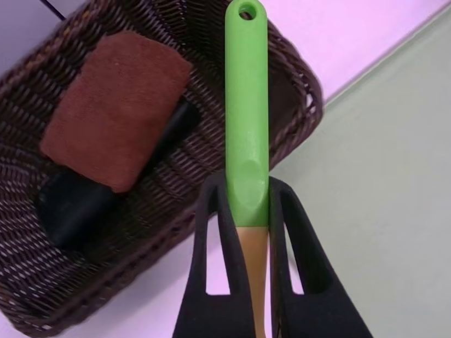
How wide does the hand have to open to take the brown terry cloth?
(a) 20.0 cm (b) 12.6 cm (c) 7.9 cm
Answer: c
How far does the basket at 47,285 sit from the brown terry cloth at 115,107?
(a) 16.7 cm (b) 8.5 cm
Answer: a
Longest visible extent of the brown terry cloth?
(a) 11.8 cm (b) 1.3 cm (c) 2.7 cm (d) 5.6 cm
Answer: a
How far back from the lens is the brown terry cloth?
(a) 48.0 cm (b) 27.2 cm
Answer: b
